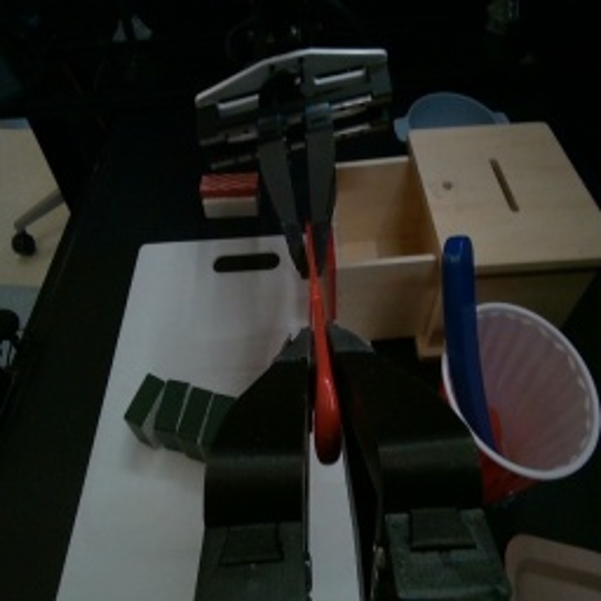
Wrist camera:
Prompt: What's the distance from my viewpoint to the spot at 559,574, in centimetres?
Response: That's 26 cm.

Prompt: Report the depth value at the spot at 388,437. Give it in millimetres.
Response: Roughly 74 mm.

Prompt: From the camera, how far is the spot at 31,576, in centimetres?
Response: Estimated at 27 cm.

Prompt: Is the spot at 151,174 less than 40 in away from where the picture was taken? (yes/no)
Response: Yes.

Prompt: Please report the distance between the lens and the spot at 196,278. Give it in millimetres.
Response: The depth is 394 mm.

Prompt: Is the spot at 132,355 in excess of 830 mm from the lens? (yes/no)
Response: No.

